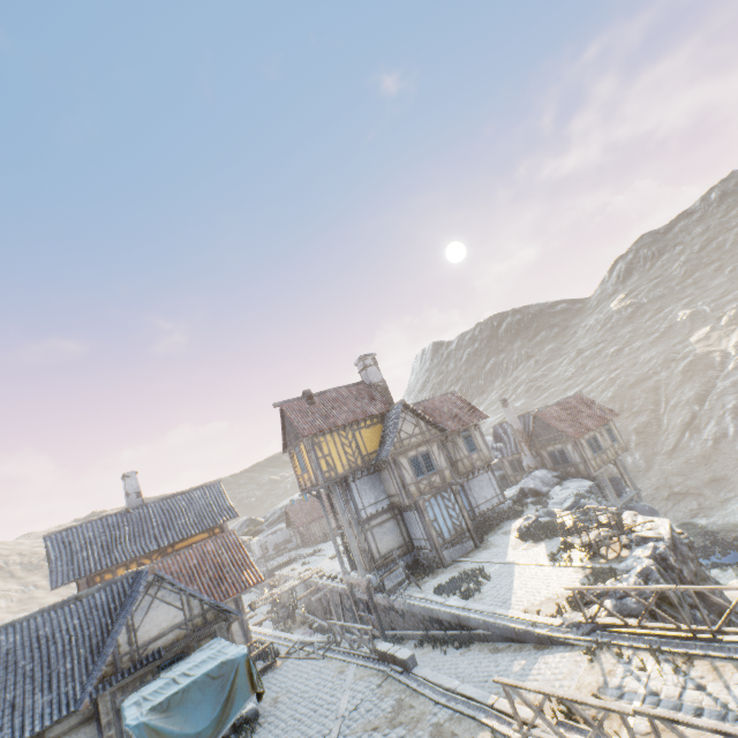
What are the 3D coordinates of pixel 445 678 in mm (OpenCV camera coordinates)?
(2357, 9518, 11344)

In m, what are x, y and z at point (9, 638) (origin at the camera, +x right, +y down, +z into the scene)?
(-12.19, 9.14, 12.52)

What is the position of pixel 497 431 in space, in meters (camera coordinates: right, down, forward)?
(13.49, 6.59, 38.72)

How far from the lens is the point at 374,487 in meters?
24.1

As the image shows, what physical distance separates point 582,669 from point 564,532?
10.6 m

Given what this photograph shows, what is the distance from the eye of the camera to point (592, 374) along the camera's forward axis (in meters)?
78.4

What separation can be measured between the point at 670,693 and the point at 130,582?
1771cm

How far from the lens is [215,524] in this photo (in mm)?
24672

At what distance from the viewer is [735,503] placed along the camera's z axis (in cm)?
3484

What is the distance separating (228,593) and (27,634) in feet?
26.6

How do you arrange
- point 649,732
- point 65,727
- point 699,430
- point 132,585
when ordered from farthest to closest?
point 699,430 > point 132,585 > point 65,727 > point 649,732

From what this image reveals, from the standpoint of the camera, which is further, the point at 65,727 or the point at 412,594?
the point at 412,594

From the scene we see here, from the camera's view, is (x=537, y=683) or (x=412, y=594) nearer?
(x=537, y=683)

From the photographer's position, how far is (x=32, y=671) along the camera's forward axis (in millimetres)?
11969

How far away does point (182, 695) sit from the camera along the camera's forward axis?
33.9 feet

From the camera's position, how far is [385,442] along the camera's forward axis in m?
24.0

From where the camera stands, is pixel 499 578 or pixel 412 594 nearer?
pixel 499 578

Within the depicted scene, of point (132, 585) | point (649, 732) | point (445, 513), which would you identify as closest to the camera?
point (649, 732)

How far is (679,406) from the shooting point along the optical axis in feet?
167

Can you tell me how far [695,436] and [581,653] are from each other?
47.9 meters

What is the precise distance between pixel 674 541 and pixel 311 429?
17.9 m

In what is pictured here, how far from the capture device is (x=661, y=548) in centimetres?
1383

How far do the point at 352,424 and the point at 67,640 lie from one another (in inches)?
626
